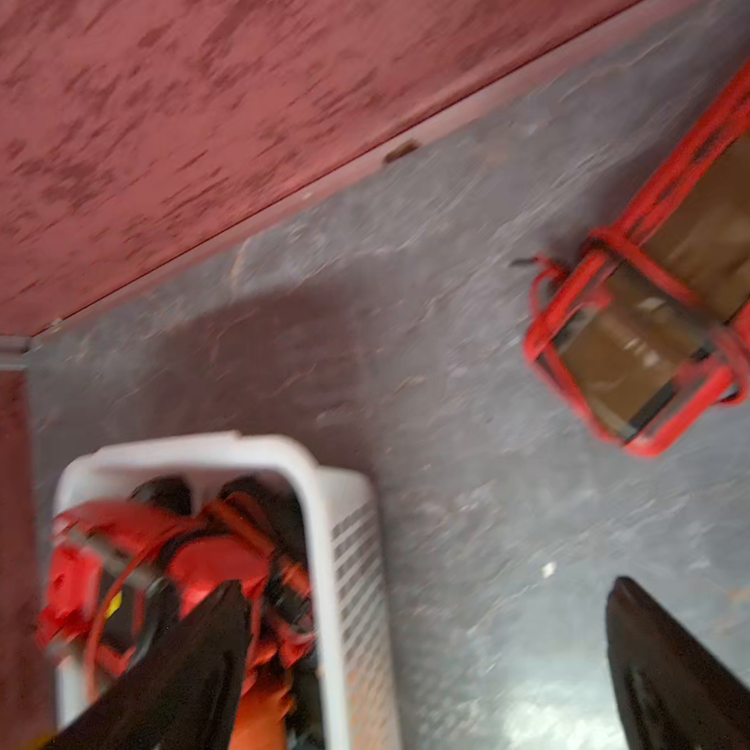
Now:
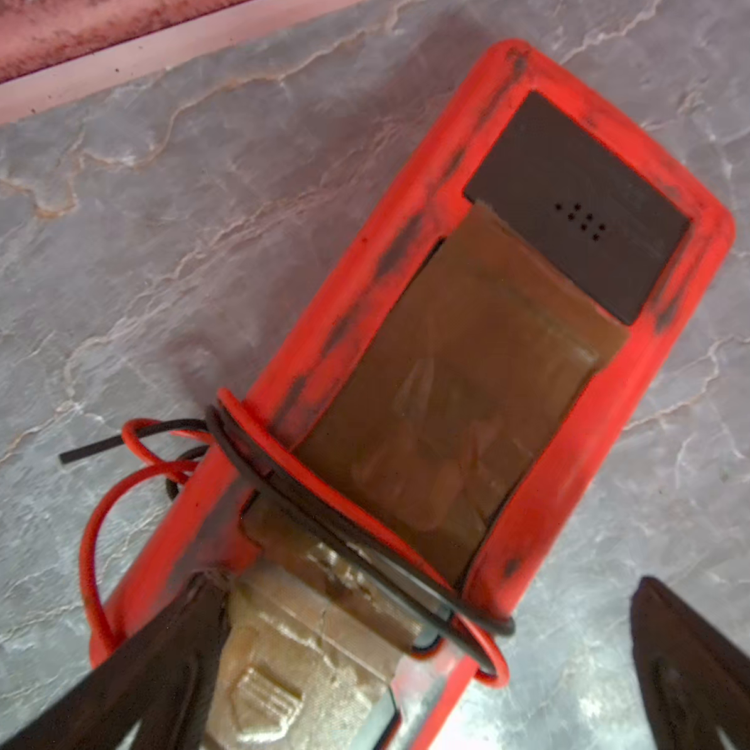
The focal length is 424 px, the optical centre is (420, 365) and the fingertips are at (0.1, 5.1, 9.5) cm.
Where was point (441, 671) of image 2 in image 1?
[708, 373]
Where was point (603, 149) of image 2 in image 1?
out of view
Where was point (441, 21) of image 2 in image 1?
[747, 7]
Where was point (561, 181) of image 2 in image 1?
out of view
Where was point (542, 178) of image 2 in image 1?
out of view
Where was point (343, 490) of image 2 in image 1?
[662, 267]
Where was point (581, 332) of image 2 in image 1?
out of view
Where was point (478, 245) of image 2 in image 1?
out of view
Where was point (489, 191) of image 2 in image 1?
out of view
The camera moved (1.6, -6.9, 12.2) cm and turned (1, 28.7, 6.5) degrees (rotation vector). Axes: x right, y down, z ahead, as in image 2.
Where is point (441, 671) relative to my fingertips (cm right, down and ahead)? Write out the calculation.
In image 1: (708, 373)
Lens distortion: small
Corrected for the turn = (708, 373) rotated by (-1, -28.7, -6.5) degrees = (461, 362)
Parallax in y = 362 − 671 = -309 px
Pixels from centre = 362 − 365 = -3 px
Depth = (focal length × move down − pixels from centre × move ahead) ÷ parallax = (424 × (-6.9) − (-3) × 12.2) ÷ (-309) = (-2925.6 − (-36.6)) ÷ (-309) = -2889 ÷ (-309) = 9.3 cm
Right of the camera ≈ 0.5 cm
Down from the camera ≈ 6.3 cm
From the fingertips = (right, down, depth) − fingertips = (0.5, 6.3, 9.3) − (0.1, 5.1, 9.5) = (0.4, 1.2, -0.2) cm
Between the fingers? maybe
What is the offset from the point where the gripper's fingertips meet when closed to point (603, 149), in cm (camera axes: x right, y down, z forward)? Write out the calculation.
In image 1: out of view, so can't triangulate
Depth ≈ 10.5 cm
Right of the camera ≈ 4.6 cm
Down from the camera ≈ -5.0 cm
From the fingertips = (right, down, depth) − fingertips = (4.6, -5.0, 10.5) − (0.1, 5.1, 9.5) = (4.5, -10.1, 1.0) cm
Between the fingers? no
